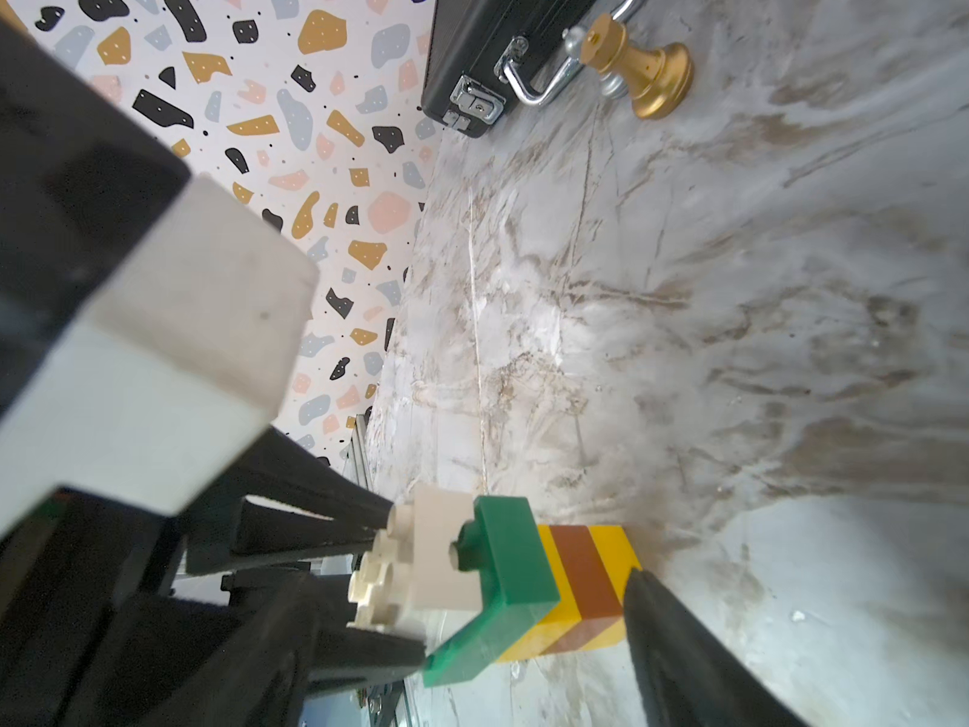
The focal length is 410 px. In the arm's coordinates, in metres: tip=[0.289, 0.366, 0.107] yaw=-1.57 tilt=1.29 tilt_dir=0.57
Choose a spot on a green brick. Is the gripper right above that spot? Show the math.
Green brick: pixel (504, 584)
Where the gripper would land: (721, 594)
Offset right in the picture ≈ -0.013 m
Offset up in the picture ≈ 0.002 m
Picture right, in the arm's axes = (cos(yaw), sin(yaw)) = (cos(-1.57), sin(-1.57)) = (0.001, -1.000)
Picture up, in the arm's axes = (-sin(yaw), cos(yaw)) = (1.000, 0.001)
Move = offset right × picture right + offset up × picture up = -0.013 × (0.001, -1.000) + 0.002 × (1.000, 0.001) = (0.002, 0.013) m
Goal = tip + move = (0.289, 0.366) + (0.002, 0.013) = (0.291, 0.379) m
Distance to move = √(0.002² + 0.013²) = 0.013 m
Lined up (within 0.02 m)? 0.013 < 0.02, so yes
